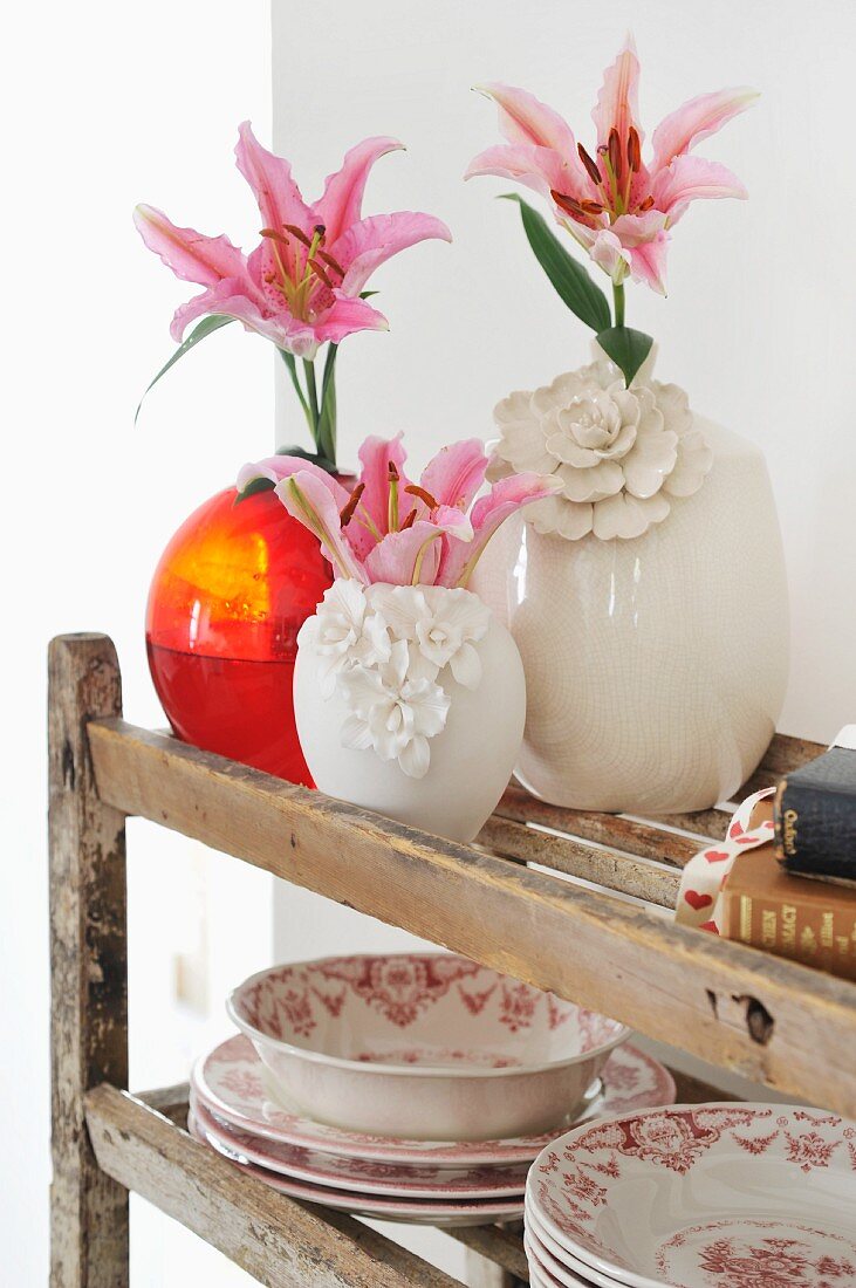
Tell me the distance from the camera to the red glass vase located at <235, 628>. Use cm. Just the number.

115.5

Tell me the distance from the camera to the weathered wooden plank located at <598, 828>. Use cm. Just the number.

110.7

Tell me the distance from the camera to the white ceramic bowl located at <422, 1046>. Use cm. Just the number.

128.3

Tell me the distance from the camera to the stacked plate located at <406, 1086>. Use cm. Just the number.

109.8

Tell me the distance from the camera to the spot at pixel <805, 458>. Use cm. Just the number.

121.8

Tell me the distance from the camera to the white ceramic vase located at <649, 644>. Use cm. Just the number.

106.4

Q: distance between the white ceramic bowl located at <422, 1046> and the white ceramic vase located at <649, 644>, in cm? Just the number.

33.8

